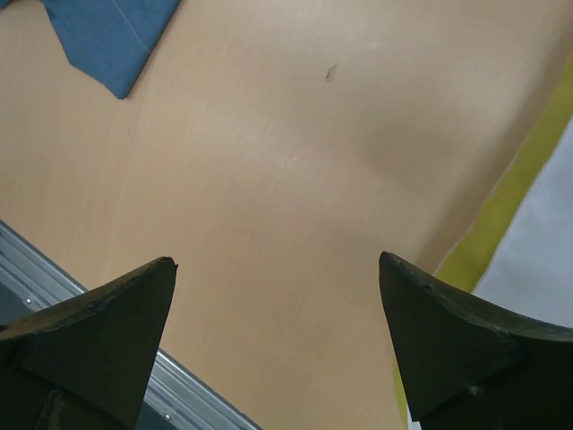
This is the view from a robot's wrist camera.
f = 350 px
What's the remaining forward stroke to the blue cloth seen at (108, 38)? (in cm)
21.9 cm

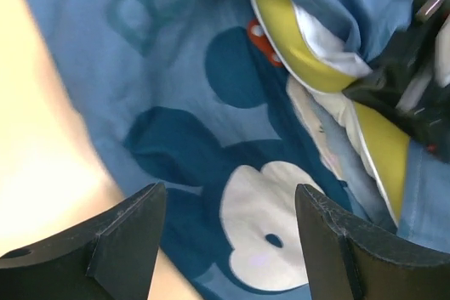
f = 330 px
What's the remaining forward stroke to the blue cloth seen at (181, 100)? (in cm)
10.4 cm

